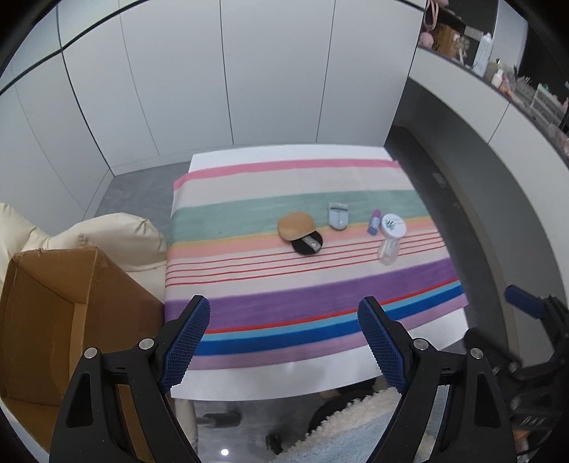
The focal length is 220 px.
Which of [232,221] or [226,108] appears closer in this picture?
[232,221]

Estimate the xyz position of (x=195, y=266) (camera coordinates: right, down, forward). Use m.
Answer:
(-0.148, 0.042, 0.350)

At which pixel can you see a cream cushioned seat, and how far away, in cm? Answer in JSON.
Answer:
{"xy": [117, 238], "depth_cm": 32.2}

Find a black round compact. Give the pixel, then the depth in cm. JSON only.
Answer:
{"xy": [308, 245], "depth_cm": 35.9}

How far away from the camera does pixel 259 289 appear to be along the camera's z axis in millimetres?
335

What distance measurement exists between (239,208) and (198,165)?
18.5 cm

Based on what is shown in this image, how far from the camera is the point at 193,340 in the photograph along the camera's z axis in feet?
0.295

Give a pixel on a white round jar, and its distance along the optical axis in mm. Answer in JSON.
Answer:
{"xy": [393, 225], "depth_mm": 391}

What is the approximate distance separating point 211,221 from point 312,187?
0.218 m

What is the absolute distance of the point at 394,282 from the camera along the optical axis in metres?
0.346

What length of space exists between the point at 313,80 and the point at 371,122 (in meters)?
0.420

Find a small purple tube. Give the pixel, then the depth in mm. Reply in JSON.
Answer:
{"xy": [374, 221], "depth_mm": 392}

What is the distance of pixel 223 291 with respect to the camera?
331 millimetres

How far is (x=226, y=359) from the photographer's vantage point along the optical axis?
275 millimetres

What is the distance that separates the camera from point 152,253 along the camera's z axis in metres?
0.371

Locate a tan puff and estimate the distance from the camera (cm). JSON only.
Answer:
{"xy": [296, 225], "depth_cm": 36.8}

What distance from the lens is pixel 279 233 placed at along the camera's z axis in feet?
1.232

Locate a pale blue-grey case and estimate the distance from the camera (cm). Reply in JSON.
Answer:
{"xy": [338, 215], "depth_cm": 39.7}

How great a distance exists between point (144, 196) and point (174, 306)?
1006 mm

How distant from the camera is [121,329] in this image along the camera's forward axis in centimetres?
18.6

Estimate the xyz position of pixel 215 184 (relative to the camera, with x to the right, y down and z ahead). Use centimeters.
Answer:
(-14.6, -12.3, 45.1)

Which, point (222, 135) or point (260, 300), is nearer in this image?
point (260, 300)

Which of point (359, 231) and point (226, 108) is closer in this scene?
point (359, 231)
